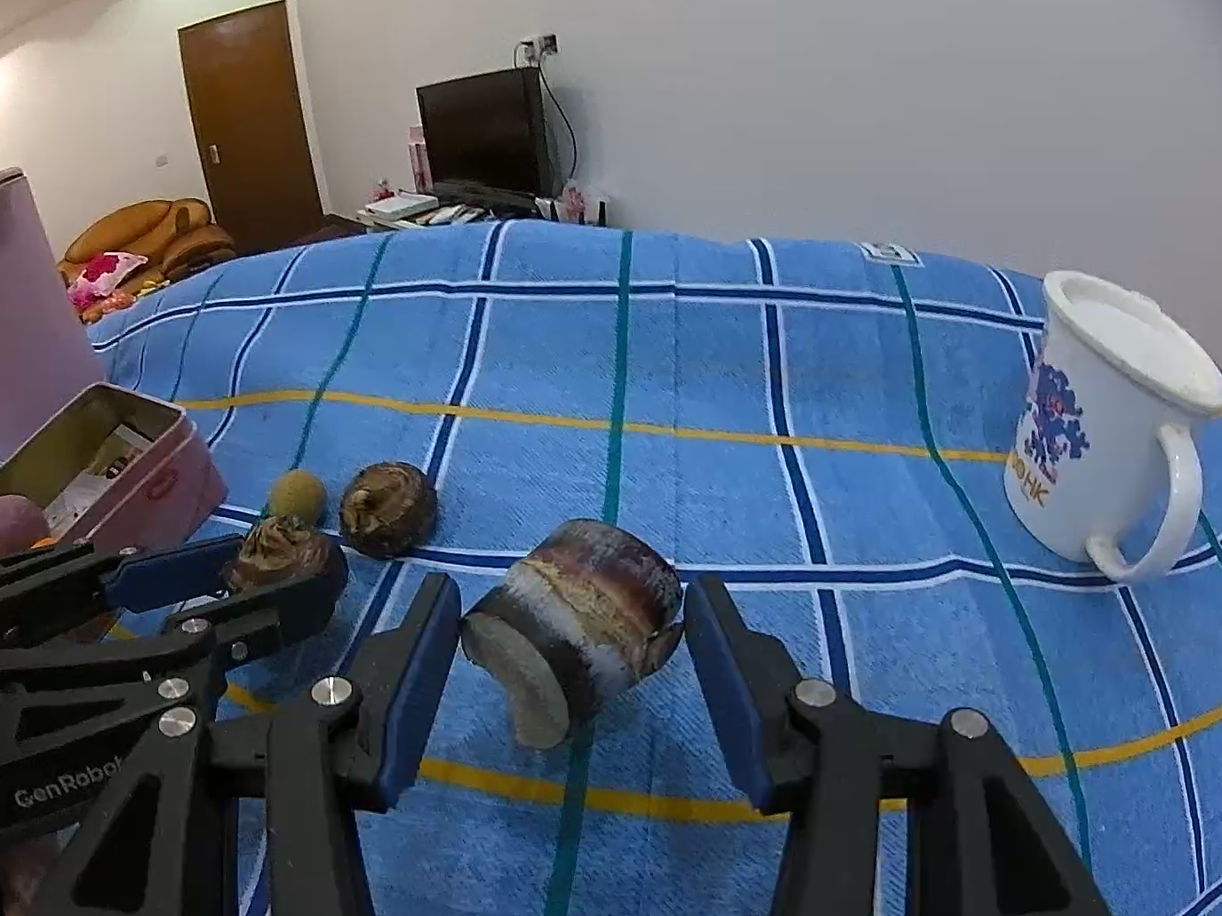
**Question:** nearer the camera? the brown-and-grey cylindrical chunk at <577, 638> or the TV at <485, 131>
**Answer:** The brown-and-grey cylindrical chunk

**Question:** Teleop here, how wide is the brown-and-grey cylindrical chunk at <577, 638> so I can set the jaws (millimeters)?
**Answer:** About 45 mm

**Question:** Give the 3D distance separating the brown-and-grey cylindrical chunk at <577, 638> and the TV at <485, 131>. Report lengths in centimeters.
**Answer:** About 192.4 cm

